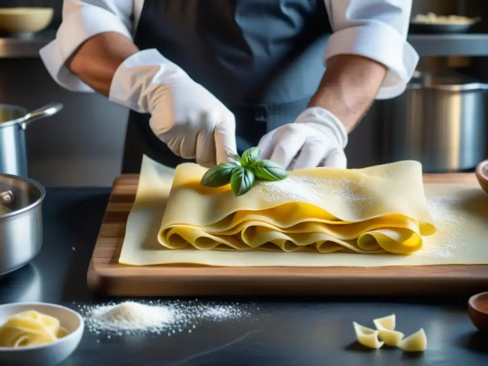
the jacket cuff located at x=378, y=52 real width - 0.13 m.
the white latex glove located at x=176, y=107 - width - 0.09 m.
the yellow pasta dough located at x=302, y=211 observed depth - 1.18 m.
